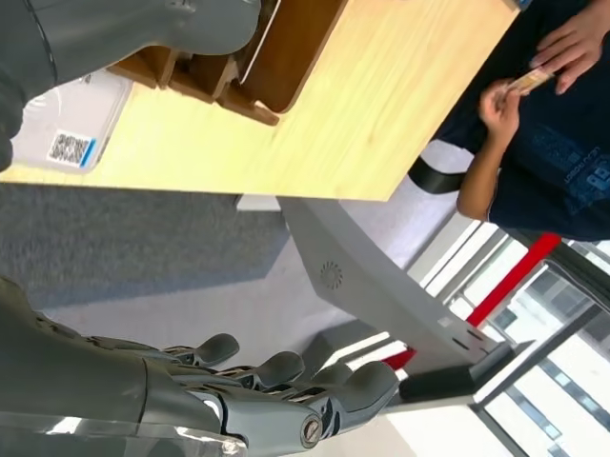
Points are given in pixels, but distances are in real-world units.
Going straight from the spot at pixel (412, 50) to the spot at pixel (153, 220) covers 1236 mm.
The spot at pixel (387, 53) is at a depth of 415 mm.
The extra depth of the spot at pixel (153, 220) over the spot at pixel (225, 168) is 1079 mm.
The spot at pixel (276, 31) has a depth from the camera of 187 mm.
